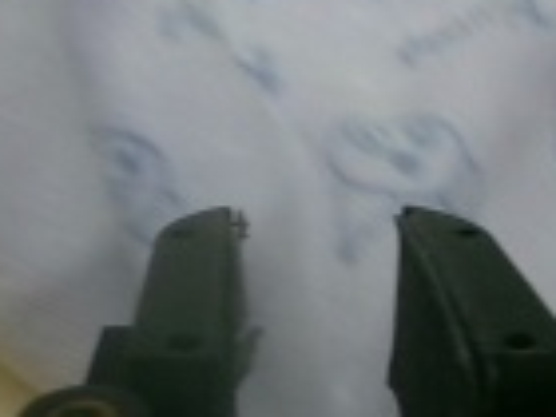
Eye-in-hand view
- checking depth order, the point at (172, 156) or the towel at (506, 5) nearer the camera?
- The point at (172, 156)
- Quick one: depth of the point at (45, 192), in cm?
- 10 cm
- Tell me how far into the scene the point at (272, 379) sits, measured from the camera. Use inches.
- 4 in
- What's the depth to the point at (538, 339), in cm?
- 8 cm
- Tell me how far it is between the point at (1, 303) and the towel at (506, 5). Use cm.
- 12 cm
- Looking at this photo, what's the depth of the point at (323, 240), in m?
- 0.13 m
